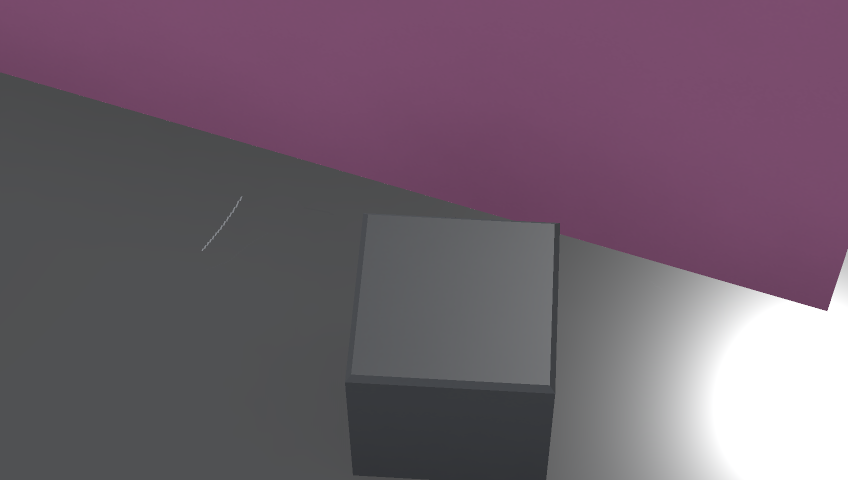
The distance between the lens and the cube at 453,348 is 32.1 centimetres.
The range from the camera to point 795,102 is 32.4 centimetres.
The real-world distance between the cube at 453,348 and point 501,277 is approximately 1.8 centimetres.
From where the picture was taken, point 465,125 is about 36.4 centimetres away.
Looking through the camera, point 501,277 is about 33.0 centimetres away.
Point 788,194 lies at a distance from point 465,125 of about 6.8 centimetres.
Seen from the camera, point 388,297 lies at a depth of 32.8 centimetres.
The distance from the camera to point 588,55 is 33.4 centimetres.
